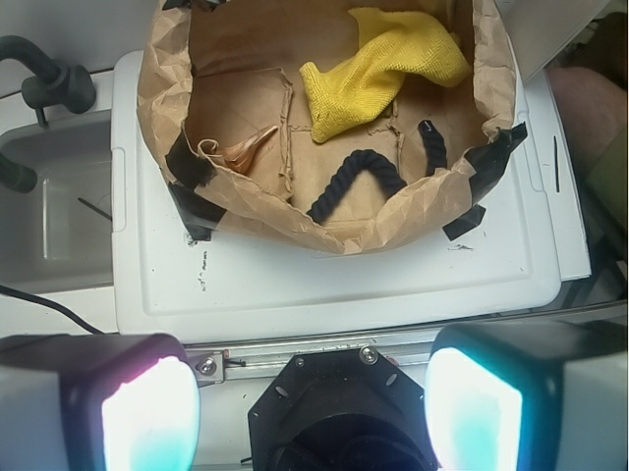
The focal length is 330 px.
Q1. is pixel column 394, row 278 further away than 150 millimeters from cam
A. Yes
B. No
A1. A

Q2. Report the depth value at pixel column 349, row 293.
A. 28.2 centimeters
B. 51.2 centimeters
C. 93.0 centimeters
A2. A

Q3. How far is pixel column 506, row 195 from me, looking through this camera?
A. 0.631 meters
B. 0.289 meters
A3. B

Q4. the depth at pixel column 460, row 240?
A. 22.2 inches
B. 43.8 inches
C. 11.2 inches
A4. C

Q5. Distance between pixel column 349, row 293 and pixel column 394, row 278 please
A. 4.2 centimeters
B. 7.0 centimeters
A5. A

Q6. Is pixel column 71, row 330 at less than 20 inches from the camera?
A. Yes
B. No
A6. A

